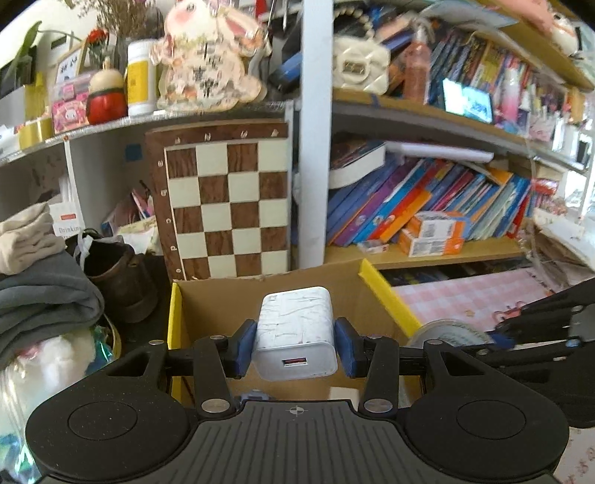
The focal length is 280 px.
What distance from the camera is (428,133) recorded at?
59.9 centimetres

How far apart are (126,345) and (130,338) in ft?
0.042

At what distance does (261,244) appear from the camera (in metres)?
0.309

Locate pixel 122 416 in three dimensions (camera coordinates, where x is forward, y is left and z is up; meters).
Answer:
(0.047, 0.041, -0.037)

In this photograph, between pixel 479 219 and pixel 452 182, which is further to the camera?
pixel 479 219

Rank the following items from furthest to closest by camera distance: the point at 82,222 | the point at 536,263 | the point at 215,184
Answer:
the point at 536,263 > the point at 82,222 > the point at 215,184

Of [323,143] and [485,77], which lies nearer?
[323,143]

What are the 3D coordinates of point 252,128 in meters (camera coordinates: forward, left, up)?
(0.246, 0.044, 0.124)

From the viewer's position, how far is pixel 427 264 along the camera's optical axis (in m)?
0.519

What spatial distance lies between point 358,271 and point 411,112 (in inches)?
11.52

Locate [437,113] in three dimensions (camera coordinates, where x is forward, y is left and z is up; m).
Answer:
(0.372, -0.229, 0.237)

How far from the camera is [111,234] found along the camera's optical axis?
0.469 metres

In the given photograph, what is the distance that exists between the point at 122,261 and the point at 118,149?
1.343 feet

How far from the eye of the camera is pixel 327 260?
1.646 ft

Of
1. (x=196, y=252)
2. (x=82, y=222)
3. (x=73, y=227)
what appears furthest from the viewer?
(x=73, y=227)

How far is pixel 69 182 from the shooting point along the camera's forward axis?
1.432 feet

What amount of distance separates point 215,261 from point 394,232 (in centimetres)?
36.2

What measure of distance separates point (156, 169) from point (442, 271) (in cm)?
70.6

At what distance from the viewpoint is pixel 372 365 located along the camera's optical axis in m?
0.082

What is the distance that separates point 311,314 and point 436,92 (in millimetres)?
492

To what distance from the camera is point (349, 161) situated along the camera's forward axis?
0.423 metres

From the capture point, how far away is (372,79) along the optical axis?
0.336 metres

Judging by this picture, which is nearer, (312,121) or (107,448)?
(107,448)
